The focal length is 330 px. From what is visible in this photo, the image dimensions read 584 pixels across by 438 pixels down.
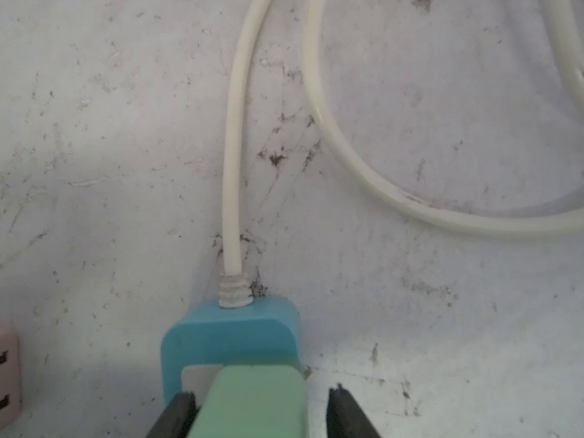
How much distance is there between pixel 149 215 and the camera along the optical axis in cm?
14.2

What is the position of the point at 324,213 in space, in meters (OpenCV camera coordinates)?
(0.013, -0.002, 0.141)

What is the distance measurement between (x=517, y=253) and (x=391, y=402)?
7.5 cm

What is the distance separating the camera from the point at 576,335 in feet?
0.455

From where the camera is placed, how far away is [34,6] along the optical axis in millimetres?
145

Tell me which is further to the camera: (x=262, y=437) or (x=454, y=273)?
(x=454, y=273)

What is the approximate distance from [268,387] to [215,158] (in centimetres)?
9.2

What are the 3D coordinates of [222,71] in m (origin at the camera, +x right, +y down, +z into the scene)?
(-0.031, -0.062, 0.144)

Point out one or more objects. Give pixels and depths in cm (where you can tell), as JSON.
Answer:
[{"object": "mint-green plug", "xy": [247, 423], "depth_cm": 6.8}, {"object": "white cord", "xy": [231, 167]}]

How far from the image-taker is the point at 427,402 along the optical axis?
0.138 metres

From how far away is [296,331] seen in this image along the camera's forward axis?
0.114 metres

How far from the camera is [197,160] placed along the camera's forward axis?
0.142 m

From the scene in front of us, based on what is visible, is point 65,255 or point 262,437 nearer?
point 262,437

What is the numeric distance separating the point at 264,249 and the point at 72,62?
4.83 inches

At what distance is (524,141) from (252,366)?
0.436ft

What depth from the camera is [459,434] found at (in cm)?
13.8

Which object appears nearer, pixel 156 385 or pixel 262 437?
pixel 262 437

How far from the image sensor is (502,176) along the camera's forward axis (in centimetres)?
14.1
